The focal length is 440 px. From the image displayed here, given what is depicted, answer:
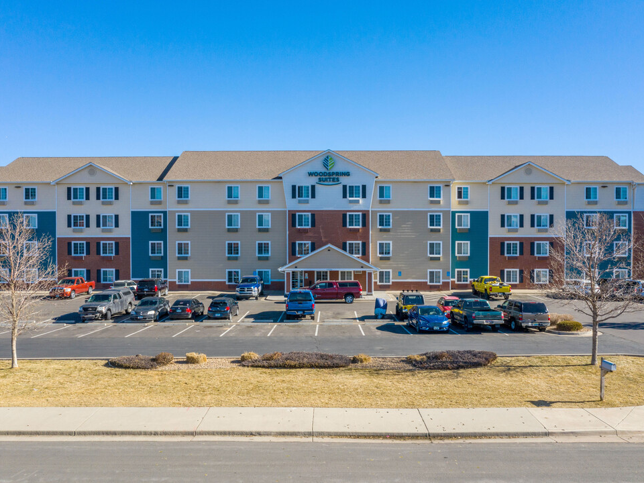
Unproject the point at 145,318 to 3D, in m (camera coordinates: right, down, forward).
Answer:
(-11.84, 5.19, 29.58)

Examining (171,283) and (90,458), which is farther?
(171,283)

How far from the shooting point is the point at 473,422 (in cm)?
1169

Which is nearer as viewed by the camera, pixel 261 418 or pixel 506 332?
pixel 261 418

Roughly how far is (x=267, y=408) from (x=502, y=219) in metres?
40.8

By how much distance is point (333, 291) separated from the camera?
38.8m

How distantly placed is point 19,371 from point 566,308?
36367 millimetres

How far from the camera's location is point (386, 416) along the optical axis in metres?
12.2

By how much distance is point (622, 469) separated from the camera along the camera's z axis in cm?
932

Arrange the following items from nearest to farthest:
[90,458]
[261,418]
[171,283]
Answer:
1. [90,458]
2. [261,418]
3. [171,283]

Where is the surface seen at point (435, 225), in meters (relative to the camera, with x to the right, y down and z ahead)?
(11.84, -1.65, 46.11)

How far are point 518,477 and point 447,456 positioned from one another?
1541 mm

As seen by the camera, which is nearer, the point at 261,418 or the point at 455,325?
the point at 261,418

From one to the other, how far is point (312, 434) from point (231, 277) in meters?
36.7

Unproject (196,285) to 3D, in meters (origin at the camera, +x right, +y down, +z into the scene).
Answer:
(-13.25, 4.65, 46.74)

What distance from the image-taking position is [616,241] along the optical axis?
153 feet

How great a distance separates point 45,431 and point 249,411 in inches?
204

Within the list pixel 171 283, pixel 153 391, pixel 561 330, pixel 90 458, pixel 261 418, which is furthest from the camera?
pixel 171 283

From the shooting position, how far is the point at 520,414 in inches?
483

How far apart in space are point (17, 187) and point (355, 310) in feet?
130

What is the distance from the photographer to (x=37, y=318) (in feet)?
101

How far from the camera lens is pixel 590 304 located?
65.6 feet

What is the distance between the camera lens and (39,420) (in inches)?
474
